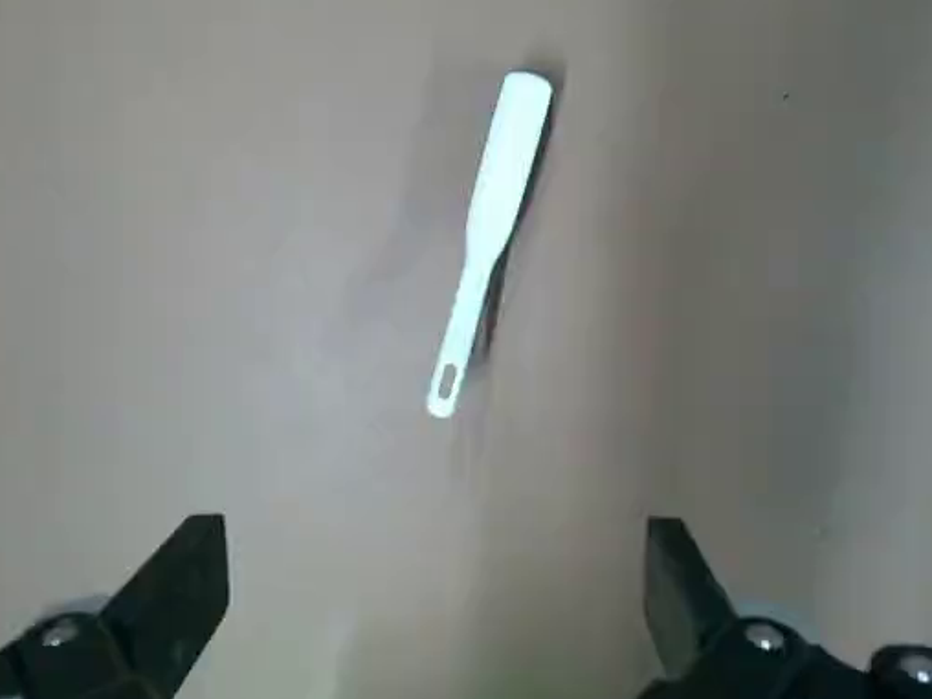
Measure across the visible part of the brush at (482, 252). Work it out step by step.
Physical size ≈ 27.9 cm
Opposite edges: (438, 417), (531, 72)
Apparent size = √((531 - 438)² + (417 - 72)²) = 357 px
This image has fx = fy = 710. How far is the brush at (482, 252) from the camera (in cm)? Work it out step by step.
Depth = focal length × physical size / apparent size = 710 × 27.9 / 357 = 55.5 cm
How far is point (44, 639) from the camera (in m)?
0.101
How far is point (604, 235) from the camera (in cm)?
61.1
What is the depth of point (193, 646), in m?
0.125
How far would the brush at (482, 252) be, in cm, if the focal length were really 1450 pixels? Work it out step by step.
Depth = focal length × physical size / apparent size = 1450 × 27.9 / 357 = 113.3 cm
